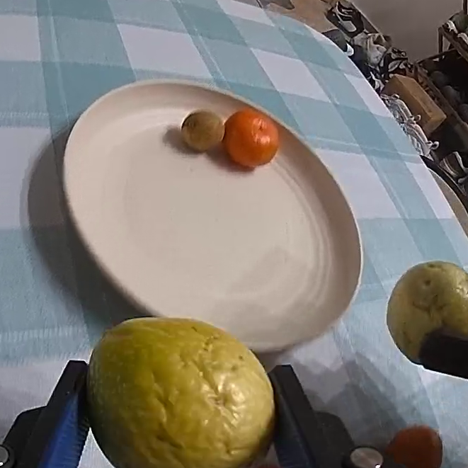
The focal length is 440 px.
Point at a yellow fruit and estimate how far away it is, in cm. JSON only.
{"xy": [181, 406], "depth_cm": 9.8}
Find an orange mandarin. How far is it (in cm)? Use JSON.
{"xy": [250, 139], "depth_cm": 31.5}
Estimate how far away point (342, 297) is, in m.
0.28
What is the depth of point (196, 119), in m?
0.31
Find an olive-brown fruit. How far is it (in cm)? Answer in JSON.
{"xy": [202, 130], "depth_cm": 30.9}
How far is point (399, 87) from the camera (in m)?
1.60
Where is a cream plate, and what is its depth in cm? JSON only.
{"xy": [121, 235], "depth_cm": 26.0}
